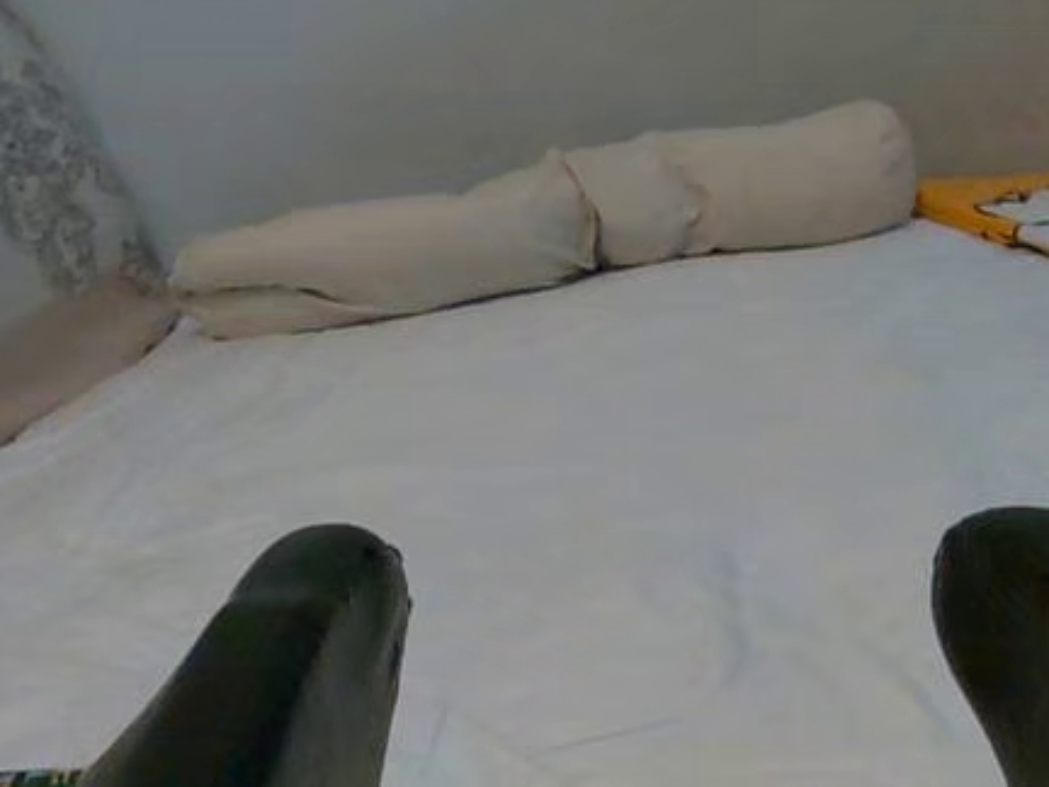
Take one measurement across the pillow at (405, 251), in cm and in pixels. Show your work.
Real span ≈ 49.0 cm
Opposite edges: (187, 301), (592, 210)
Apparent span = sqrt((592 - 187)^2 + (301 - 210)^2) = 415 px
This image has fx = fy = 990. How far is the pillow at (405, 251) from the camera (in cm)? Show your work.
Depth = focal length * real span / apparent span = 990 * 49.0 / 415 = 116.9 cm
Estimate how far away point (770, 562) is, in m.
0.50
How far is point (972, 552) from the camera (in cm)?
9.7
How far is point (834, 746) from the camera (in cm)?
36.8
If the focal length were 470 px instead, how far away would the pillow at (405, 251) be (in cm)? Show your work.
Depth = focal length * real span / apparent span = 470 * 49.0 / 415 = 55.5 cm
